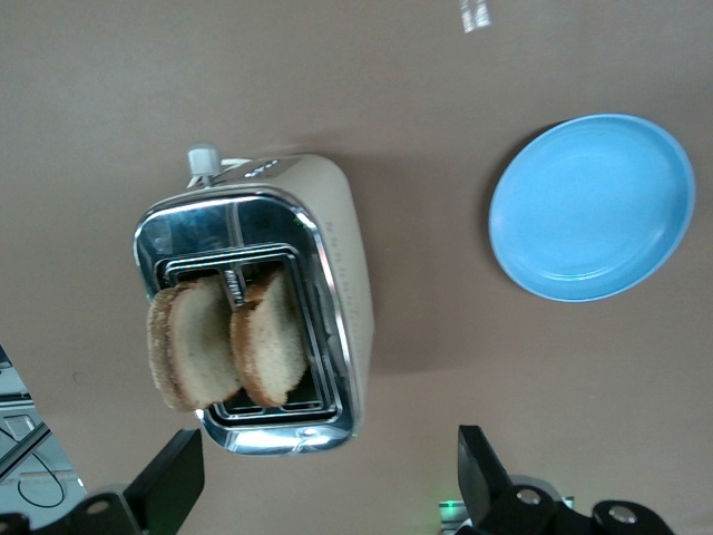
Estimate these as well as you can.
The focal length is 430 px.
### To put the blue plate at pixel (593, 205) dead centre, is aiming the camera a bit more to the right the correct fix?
yes

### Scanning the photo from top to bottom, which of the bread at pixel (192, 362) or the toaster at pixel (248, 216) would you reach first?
the toaster

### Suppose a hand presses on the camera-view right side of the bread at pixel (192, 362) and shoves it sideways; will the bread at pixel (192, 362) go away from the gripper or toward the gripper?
away from the gripper

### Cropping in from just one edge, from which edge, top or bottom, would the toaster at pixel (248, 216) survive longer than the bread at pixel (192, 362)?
bottom

